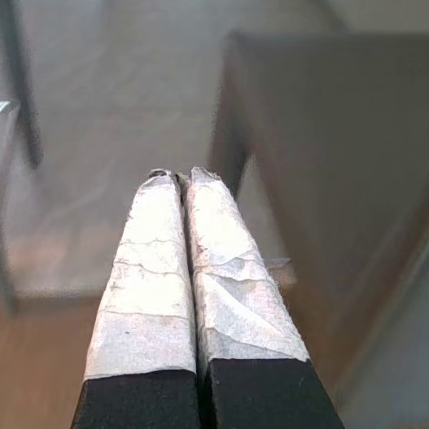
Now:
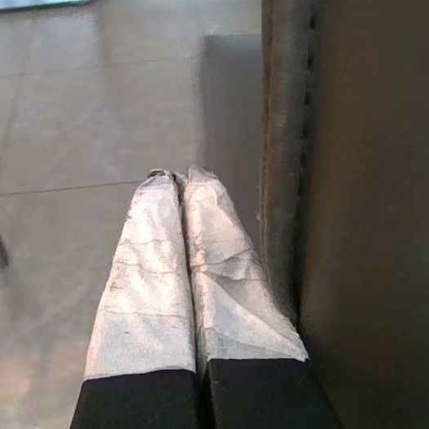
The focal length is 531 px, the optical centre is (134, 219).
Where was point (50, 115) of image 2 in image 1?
[67, 49]
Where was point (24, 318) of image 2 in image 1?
[57, 206]
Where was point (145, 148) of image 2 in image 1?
[153, 83]
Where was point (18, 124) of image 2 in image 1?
[38, 54]
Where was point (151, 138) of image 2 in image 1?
[158, 75]
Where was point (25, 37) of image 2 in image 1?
out of view
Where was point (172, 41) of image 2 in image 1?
out of view
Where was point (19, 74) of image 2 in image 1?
[35, 11]
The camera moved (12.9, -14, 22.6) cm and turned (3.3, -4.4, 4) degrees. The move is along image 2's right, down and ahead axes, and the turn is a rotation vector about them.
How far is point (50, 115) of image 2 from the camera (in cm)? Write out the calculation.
In image 1: (67, 49)
Lens distortion: small
Without the rotation = (67, 49) rotated by (-3.3, 4.4, -4) degrees = (98, 87)
Shift in x = 98 - 50 = 48 px
Pixels from centre = 98 - 134 = -36 px
Depth = (focal length · move right - pixels from centre · move ahead) / shift = (531 · 12.9 - (-36) · 22.6) / 48 = (6849.9 - (-813.6)) / 48 = 7663.5 / 48 = 159.7 cm
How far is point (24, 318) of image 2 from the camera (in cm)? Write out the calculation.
In image 1: (57, 206)
Lens distortion: small
Without the rotation = (57, 206) rotated by (-3.3, 4.4, -4) degrees = (99, 241)
Shift in y = 241 - 318 = -77 px
Pixels from centre = 241 - 219 = 22 px
Depth = (focal length · move down - pixels from centre · move ahead) / shift = (531 · (-14) - 22 · 22.6) / (-77) = (-7434 - 497.2) / (-77) = -7931.2 / (-77) = 103.0 cm
